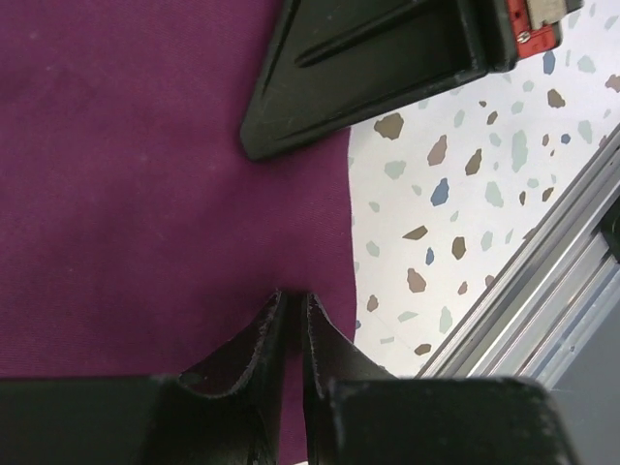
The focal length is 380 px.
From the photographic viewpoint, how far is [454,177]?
0.806 feet

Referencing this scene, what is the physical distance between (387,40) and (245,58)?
0.055 m

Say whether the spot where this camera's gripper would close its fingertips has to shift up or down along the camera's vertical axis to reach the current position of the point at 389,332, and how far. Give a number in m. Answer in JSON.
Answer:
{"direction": "down", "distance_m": 0.040}

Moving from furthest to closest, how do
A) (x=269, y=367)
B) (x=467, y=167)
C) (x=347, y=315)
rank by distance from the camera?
1. (x=467, y=167)
2. (x=347, y=315)
3. (x=269, y=367)

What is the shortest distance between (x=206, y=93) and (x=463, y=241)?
19.5cm

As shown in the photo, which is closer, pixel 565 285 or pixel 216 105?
pixel 216 105

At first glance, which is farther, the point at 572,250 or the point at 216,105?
the point at 572,250

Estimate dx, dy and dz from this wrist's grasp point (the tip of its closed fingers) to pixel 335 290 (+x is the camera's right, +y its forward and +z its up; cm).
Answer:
(1.6, 1.0, 0.2)

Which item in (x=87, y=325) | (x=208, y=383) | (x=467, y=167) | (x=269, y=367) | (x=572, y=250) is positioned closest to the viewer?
(x=208, y=383)

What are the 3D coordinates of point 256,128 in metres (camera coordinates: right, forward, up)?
(-0.021, 0.130, 0.037)

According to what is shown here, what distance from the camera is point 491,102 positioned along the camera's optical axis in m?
0.245

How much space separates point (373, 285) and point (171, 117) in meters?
0.155

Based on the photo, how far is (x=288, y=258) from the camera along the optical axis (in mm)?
151

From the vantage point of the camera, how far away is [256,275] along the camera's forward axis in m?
0.149

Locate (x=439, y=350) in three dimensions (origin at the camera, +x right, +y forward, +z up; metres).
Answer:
(0.089, 0.271, -0.083)

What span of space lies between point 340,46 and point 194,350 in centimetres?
12.0

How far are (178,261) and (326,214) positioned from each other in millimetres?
59

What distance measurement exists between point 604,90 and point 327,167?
0.868 feet

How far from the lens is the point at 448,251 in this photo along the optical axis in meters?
0.255

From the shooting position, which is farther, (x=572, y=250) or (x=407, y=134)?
(x=572, y=250)

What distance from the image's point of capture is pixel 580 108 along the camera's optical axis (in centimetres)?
27.7

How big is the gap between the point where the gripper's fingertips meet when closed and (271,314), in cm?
2.9

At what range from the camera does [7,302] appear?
12.0cm

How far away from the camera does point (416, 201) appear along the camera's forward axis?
238 millimetres

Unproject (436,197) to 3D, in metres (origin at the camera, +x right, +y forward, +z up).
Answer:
(0.077, 0.243, 0.025)

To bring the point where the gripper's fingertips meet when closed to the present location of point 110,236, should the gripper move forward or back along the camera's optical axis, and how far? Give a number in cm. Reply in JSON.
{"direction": "back", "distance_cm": 1.8}

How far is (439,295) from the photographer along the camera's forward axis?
26.0 centimetres
